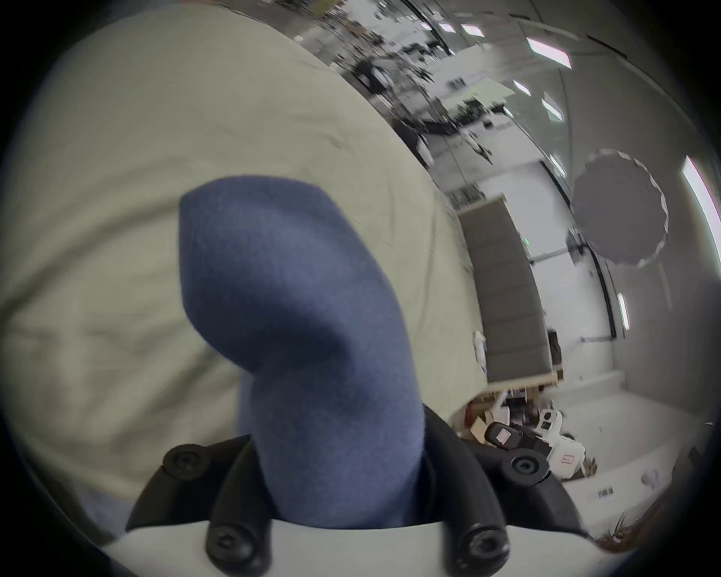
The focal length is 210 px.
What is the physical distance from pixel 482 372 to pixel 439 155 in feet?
11.372

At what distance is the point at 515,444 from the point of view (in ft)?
0.693

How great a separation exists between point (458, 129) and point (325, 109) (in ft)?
7.925

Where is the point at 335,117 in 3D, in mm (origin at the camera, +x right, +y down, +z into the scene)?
(-62, -424, 410)

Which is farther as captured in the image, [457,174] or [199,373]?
[457,174]

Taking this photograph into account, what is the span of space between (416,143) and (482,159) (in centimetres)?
115.6

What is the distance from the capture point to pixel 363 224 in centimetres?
36.2

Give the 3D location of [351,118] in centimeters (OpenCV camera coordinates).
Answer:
(-2.5, -49.0, 48.3)

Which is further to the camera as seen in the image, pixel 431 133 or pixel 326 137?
pixel 431 133

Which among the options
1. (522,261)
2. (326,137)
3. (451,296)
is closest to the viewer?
(326,137)

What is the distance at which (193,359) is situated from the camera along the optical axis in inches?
5.10

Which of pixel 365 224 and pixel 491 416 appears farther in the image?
pixel 491 416

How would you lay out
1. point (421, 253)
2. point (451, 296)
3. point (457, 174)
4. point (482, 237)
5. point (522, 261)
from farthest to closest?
point (457, 174)
point (482, 237)
point (522, 261)
point (451, 296)
point (421, 253)

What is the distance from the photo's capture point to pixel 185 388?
0.117 metres

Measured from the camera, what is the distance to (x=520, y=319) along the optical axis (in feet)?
2.960

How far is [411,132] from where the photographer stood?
1.957 m

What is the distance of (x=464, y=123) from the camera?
1.788 meters

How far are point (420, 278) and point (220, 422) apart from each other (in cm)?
47.4

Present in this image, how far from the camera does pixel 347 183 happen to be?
0.360 metres

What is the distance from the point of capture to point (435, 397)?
1.383ft

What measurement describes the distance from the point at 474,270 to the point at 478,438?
119.8cm

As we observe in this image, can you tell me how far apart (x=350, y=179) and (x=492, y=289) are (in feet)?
3.405

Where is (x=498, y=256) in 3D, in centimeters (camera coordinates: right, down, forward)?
(80.2, -19.2, 107.1)
